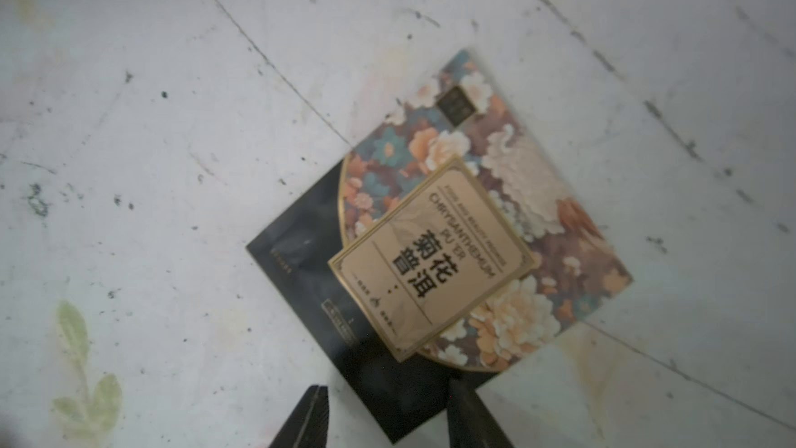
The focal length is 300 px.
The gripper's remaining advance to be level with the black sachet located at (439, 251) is 2 centimetres.
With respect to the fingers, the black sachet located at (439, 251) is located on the right.
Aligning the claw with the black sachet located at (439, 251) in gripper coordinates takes 2 centimetres right and 4 centimetres up.
